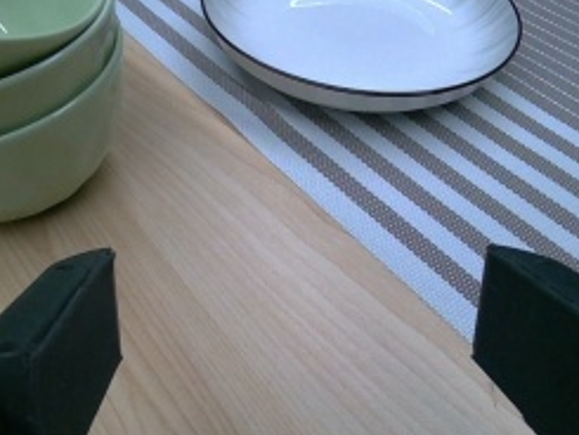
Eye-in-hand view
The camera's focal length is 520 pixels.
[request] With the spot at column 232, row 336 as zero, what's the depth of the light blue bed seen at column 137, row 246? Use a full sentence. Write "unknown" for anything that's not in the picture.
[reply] unknown
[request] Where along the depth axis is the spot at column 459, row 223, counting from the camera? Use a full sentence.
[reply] Seen from the camera, the spot at column 459, row 223 lies at a depth of 9.5 inches.
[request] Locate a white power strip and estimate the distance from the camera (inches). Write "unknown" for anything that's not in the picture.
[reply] unknown
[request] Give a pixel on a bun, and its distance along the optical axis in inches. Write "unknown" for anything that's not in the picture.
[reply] unknown
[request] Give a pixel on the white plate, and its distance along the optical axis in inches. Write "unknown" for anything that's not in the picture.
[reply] column 362, row 22, 13.4 inches
